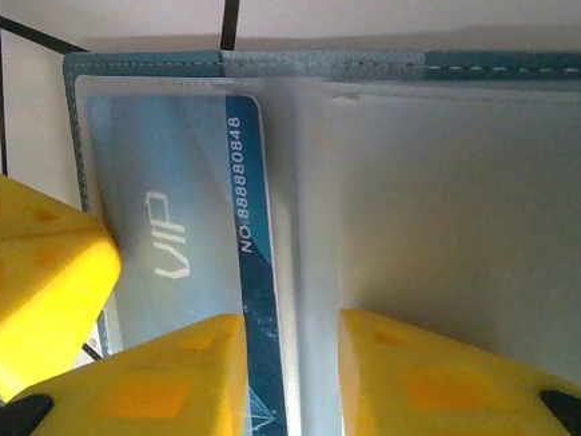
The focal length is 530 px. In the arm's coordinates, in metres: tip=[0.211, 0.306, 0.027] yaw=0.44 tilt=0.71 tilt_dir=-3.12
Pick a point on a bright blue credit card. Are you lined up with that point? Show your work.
Bright blue credit card: pixel (174, 206)
Going straight down, the gripper lands at: (329, 311)
Gap right in the picture: about -0.036 m
Gap up in the picture: about 0.017 m
Picture right, in the arm's axes = (cos(yaw), sin(yaw)) = (cos(0.44), sin(0.44)) = (0.905, 0.426)
Picture up, in the arm's axes = (-sin(yaw), cos(yaw)) = (-0.426, 0.905)
Move = gap right * picture right + gap up * picture up = -0.036 * (0.905, 0.426) + 0.017 * (-0.426, 0.905) = (-0.040, 0.000) m
Target = tip + move = (0.211, 0.306) + (-0.040, 0.000) = (0.171, 0.306) m
Length of the move = sqrt((-0.040)^2 + 0.000^2) = 0.040 m
Lined up (within 0.02 m)? 0.040 >= 0.02, so no
